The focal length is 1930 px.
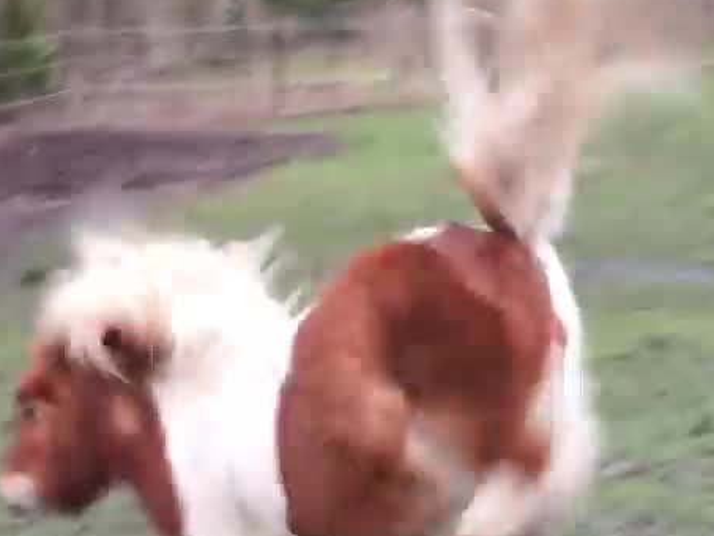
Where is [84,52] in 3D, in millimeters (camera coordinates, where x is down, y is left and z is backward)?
(-3133, 3964, -28095)

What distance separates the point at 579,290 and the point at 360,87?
18487 mm

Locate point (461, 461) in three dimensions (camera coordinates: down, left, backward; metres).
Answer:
(0.36, -0.19, -3.58)

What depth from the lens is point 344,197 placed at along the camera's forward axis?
44.6 ft

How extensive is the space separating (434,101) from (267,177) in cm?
1178

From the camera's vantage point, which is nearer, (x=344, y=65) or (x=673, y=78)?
(x=673, y=78)

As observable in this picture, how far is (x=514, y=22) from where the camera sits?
3632 millimetres

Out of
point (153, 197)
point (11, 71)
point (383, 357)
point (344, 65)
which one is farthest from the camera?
point (344, 65)

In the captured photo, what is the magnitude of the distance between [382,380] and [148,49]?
85.8ft

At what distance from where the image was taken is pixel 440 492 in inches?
141

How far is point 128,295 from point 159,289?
7cm

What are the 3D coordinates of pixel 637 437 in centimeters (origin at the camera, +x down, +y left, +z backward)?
(53, -87, -611)

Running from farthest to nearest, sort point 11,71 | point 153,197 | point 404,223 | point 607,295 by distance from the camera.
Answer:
point 11,71 > point 153,197 > point 404,223 > point 607,295

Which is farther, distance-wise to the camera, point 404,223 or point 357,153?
point 357,153

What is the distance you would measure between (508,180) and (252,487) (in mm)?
763

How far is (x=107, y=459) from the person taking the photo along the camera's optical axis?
394 cm

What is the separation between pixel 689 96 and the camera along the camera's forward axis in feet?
12.5

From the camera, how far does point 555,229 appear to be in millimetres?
3865

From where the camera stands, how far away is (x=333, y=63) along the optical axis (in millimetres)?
29664

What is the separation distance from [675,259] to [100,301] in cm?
653

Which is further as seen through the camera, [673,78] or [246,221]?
[246,221]

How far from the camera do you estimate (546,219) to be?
3771 millimetres

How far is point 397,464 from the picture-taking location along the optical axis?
3.51 m
